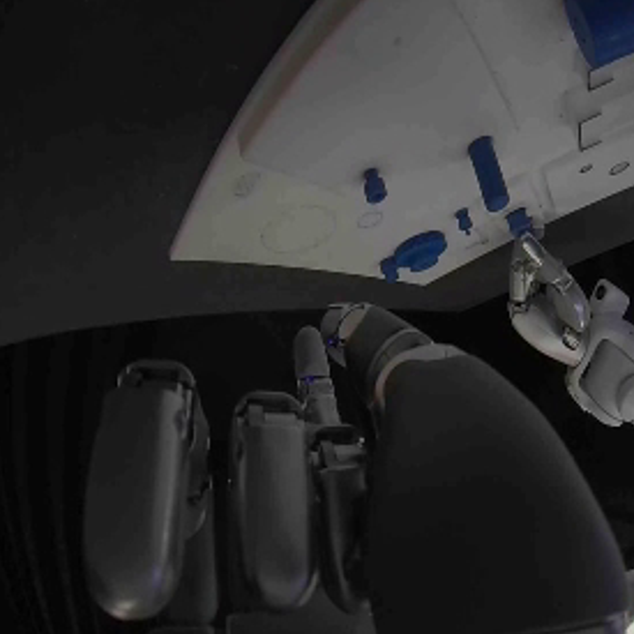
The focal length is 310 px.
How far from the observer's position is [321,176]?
175 mm

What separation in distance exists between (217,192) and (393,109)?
0.106 m

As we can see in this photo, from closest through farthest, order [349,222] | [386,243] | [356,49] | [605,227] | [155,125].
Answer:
[356,49] < [155,125] < [349,222] < [386,243] < [605,227]

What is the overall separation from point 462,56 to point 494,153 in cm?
7.0

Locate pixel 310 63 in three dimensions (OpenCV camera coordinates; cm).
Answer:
(-0.6, -8.0, 11.1)

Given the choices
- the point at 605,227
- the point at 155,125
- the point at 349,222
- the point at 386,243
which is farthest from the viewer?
the point at 605,227

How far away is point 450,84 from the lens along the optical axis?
129 millimetres

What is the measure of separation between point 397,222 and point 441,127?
12.2 cm

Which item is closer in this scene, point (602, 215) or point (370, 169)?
point (370, 169)

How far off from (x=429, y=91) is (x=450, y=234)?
21.7 centimetres

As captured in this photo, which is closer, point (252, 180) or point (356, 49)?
point (356, 49)

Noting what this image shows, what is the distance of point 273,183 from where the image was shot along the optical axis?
0.633 ft

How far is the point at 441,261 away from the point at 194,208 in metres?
0.324

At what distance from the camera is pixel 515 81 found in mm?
141

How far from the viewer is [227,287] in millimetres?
309

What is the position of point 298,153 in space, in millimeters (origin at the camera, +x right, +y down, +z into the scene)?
(-11, -67, 154)

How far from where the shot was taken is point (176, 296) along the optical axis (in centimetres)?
28.9

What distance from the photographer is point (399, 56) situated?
0.113m

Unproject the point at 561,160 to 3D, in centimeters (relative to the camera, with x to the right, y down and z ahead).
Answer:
(20.2, -12.2, 20.7)

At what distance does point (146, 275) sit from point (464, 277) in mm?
494

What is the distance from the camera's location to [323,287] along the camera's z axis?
15.52 inches

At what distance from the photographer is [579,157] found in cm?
19.6
